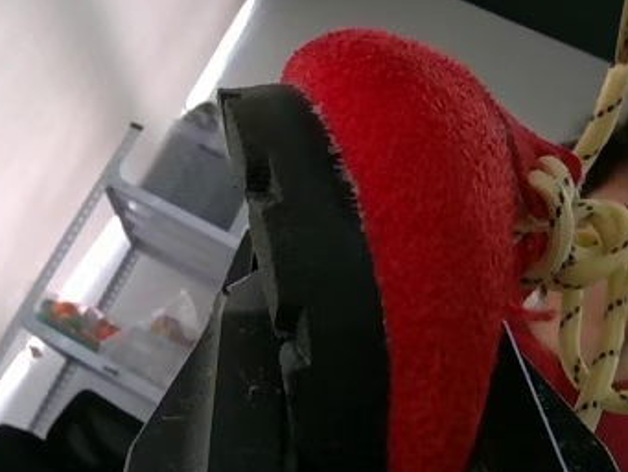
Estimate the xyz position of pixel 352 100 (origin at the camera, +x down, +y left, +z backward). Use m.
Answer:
(-0.014, -0.004, -0.074)

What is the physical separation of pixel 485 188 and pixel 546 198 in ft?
0.14

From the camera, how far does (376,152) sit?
0.07m

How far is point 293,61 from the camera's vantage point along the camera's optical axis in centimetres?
8.8

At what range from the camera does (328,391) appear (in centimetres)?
6.2

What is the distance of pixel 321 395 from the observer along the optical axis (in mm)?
62

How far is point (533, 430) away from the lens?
2.65 inches

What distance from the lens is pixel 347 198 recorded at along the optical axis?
6.9 cm

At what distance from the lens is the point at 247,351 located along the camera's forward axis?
73mm

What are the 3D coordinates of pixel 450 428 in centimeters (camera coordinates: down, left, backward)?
(1.7, -1.2, -6.3)

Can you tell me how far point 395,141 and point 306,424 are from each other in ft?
0.09

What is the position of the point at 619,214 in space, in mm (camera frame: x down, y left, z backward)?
(-4, -59, -144)

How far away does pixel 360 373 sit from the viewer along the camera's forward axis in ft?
0.20

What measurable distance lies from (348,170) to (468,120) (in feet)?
0.04

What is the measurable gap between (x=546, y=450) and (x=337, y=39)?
0.05m

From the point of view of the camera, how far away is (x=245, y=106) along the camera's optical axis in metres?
0.08

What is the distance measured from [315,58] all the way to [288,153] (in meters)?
0.02
